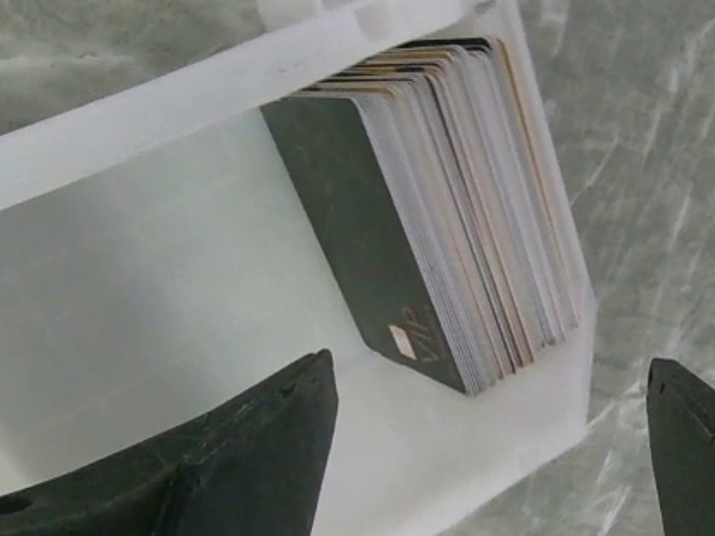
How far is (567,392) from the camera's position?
7.68 inches

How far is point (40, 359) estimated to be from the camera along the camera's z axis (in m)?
0.219

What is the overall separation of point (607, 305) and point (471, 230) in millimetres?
118

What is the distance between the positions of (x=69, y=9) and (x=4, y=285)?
7.1 cm

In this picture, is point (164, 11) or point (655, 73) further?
point (655, 73)

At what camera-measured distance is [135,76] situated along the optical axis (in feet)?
0.678

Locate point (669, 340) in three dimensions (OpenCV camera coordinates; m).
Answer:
(0.130, 0.030, 0.295)

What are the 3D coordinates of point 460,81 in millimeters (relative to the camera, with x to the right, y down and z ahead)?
(24, -43, 174)

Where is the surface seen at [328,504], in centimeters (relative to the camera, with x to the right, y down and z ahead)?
(-0.7, 5.9, 19.1)

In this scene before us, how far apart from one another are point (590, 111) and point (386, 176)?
0.110m

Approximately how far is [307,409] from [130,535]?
0.059 meters

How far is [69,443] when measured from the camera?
22.8 cm

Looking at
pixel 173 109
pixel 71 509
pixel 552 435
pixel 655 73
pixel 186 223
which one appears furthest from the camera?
pixel 655 73

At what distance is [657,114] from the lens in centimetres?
26.0

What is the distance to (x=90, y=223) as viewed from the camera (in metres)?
0.212

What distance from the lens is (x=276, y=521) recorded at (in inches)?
4.67

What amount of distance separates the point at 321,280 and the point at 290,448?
11.2cm

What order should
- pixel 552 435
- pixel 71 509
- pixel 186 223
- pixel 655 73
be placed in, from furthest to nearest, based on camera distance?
pixel 655 73
pixel 186 223
pixel 552 435
pixel 71 509

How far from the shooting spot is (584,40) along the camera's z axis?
0.242m

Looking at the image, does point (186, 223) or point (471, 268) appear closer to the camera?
point (471, 268)

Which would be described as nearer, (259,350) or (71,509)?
(71,509)

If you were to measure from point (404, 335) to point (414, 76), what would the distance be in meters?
0.076

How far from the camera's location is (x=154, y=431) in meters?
0.234
